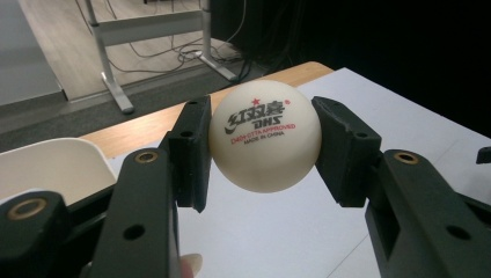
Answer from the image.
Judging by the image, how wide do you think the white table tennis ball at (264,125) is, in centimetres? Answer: Just about 4.3 cm.
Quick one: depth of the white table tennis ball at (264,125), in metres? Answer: Close to 0.092 m.
